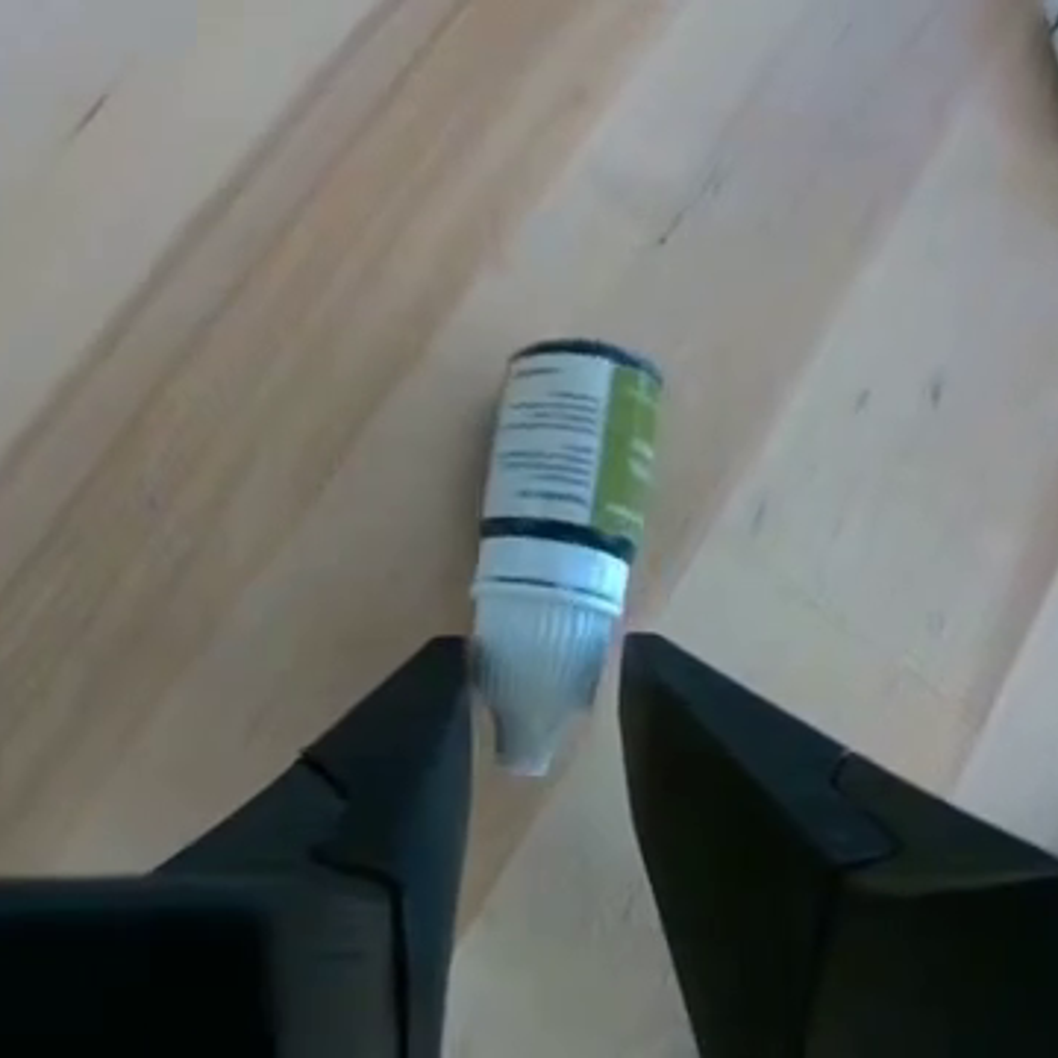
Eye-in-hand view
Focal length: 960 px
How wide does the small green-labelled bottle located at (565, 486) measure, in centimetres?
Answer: Close to 1.7 centimetres.
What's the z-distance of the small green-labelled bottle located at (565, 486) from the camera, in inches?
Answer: 4.1 inches, roughly.
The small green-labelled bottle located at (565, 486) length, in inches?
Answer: It's 1.9 inches long.
